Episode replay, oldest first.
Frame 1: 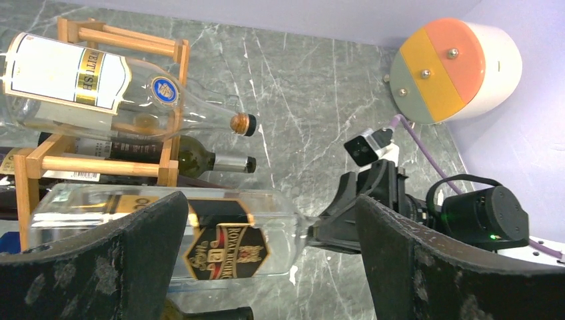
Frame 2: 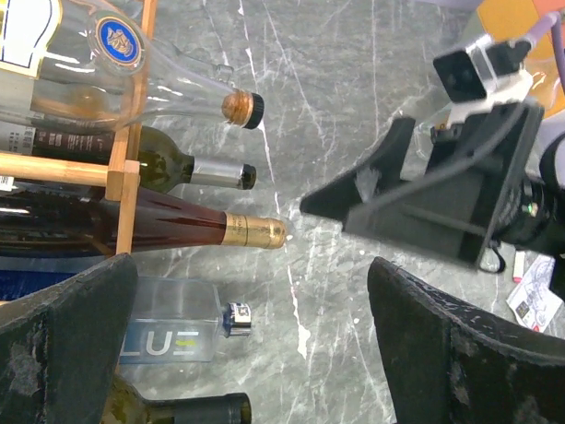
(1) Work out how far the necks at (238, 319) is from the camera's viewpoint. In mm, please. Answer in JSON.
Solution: {"estimate_mm": 379}
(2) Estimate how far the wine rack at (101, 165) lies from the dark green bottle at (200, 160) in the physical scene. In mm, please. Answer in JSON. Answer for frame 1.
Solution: {"estimate_mm": 180}
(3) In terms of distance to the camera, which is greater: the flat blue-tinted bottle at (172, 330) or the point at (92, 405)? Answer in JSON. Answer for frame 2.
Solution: {"estimate": "flat blue-tinted bottle at (172, 330)"}
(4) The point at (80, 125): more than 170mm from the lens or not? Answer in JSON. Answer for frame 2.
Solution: {"estimate": true}
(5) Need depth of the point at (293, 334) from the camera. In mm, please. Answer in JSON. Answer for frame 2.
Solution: {"estimate_mm": 490}
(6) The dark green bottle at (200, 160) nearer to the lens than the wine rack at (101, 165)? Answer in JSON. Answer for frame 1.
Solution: {"estimate": false}
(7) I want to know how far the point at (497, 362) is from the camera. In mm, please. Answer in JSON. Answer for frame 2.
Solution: {"estimate_mm": 71}
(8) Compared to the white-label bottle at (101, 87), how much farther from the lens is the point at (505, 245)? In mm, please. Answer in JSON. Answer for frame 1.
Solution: {"estimate_mm": 51}
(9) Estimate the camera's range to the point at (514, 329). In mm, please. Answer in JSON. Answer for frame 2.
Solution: {"estimate_mm": 86}
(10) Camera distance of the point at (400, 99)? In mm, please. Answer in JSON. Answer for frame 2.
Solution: {"estimate_mm": 686}
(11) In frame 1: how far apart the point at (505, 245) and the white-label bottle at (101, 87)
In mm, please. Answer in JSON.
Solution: {"estimate_mm": 429}
